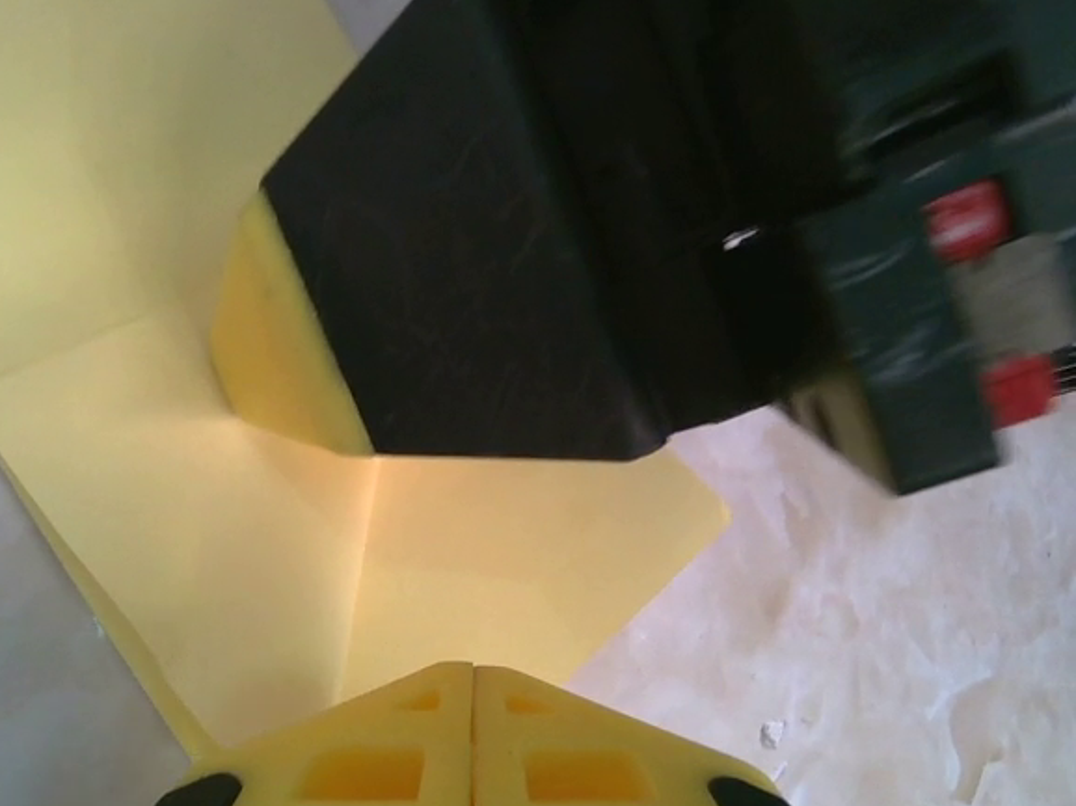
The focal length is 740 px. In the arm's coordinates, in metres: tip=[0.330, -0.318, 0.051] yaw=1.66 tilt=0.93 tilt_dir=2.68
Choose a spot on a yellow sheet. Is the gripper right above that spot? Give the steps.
Yellow sheet: pixel (80, 131)
Going straight down, the gripper lands at: (347, 690)
Offset right in the image ≈ -0.053 m
Offset up in the image ≈ 0.087 m
Image right, in the arm's axes = (cos(yaw), sin(yaw)) = (cos(1.66), sin(1.66)) = (-0.089, 0.996)
Image up, in the arm's axes = (-sin(yaw), cos(yaw)) = (-0.996, -0.089)
Move = offset right × image right + offset up × image up = -0.053 × (-0.089, 0.996) + 0.087 × (-0.996, -0.089) = (-0.082, -0.061) m
Target = tip + move = (0.330, -0.318) + (-0.082, -0.061) = (0.248, -0.379) m
Distance to move = √((-0.082)² + (-0.061)²) = 0.102 m
Lined up (within 0.02 m)? 0.102 ≥ 0.02, so no
